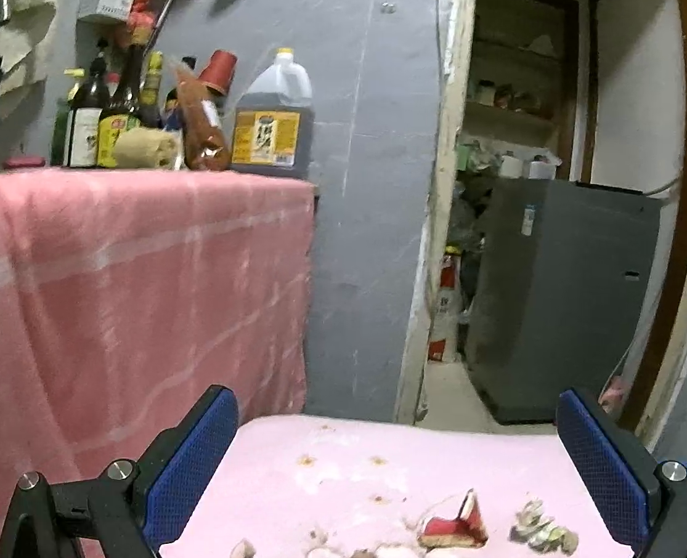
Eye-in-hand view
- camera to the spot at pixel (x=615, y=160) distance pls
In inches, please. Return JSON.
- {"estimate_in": 51.4}
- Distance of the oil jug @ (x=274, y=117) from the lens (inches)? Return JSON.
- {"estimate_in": 23.6}
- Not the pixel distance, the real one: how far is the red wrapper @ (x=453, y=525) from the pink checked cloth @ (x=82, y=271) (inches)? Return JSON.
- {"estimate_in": 11.5}
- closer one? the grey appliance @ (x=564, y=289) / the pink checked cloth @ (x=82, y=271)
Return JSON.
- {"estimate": "pink checked cloth"}
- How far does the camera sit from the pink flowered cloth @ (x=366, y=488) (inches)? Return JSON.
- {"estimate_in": 11.6}
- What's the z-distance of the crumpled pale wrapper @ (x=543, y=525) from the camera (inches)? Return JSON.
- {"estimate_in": 8.8}
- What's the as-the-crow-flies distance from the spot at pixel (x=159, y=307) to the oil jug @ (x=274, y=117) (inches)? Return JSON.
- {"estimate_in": 18.5}
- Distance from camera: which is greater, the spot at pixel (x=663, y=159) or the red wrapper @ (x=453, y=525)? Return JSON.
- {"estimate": "spot at pixel (x=663, y=159)"}
